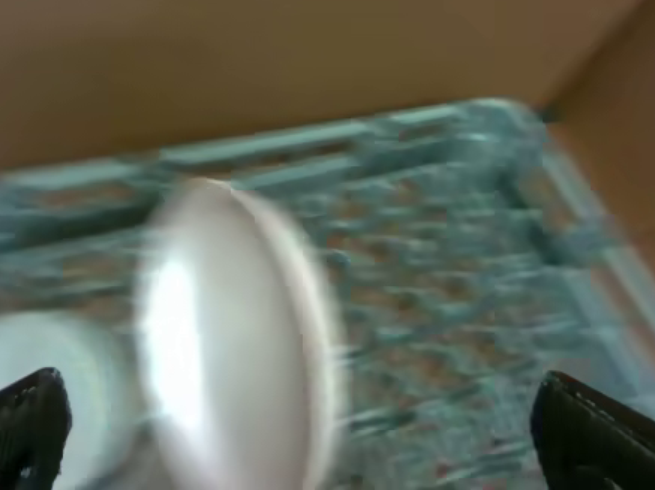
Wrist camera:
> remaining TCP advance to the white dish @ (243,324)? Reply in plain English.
About 6.5 inches along the axis.
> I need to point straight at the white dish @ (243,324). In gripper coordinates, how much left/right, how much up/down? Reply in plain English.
Move 1.3 inches to the left and 4.2 inches down.
